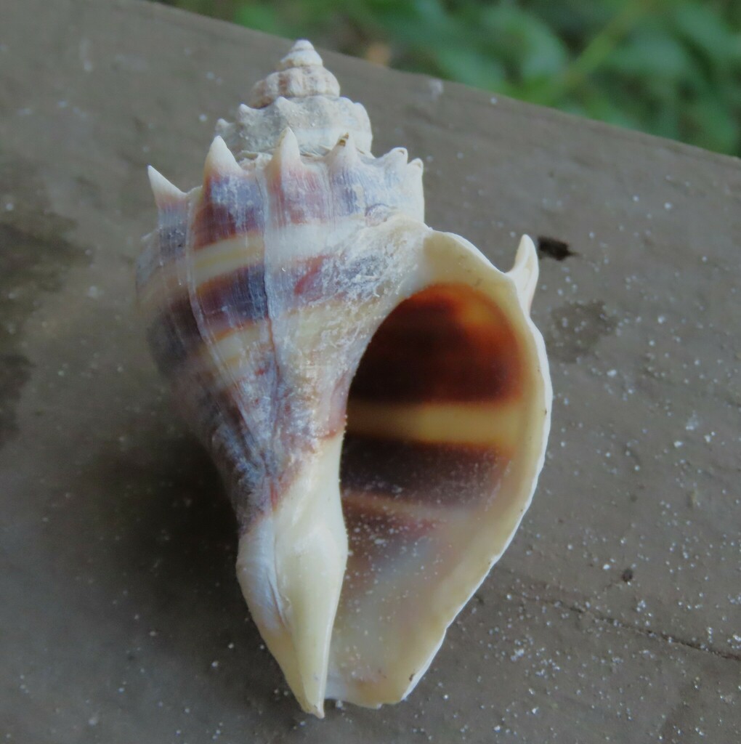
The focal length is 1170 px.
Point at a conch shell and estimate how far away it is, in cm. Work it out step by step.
Location: (346, 384)
Edges: (283, 62), (408, 692)
Size in the image = √((408 - 283)² + (692 - 62)²) = 642 px
True size ≈ 9.8 cm
Depth = focal length · true size / size in the image = 1170 · 9.8 / 642 = 17.9 cm
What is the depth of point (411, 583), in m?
0.187
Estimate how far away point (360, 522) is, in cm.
19.4
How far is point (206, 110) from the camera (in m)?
0.235
